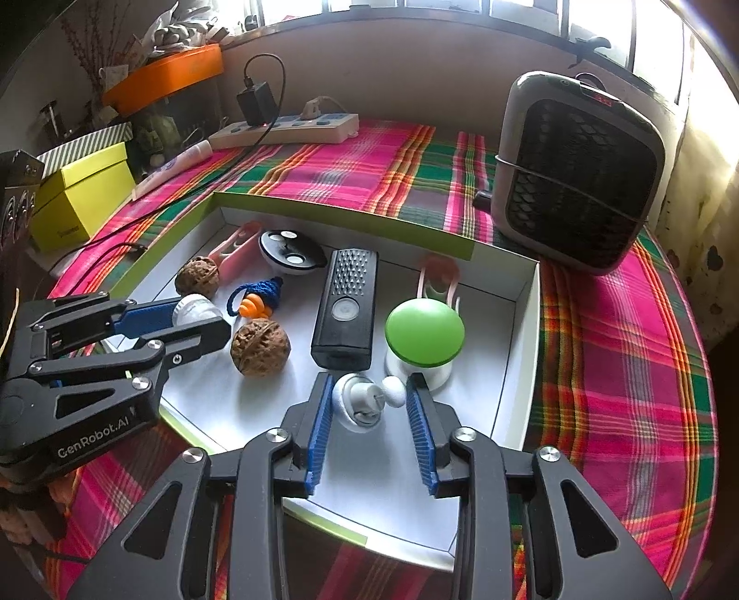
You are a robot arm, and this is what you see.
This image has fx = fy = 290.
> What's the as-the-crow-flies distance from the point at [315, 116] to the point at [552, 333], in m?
0.403
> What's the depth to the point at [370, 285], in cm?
14.2
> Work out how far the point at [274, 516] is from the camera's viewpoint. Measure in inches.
1.9
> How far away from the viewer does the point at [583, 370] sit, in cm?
12.8
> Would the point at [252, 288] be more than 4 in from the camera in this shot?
Yes
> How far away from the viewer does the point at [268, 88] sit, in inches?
12.5
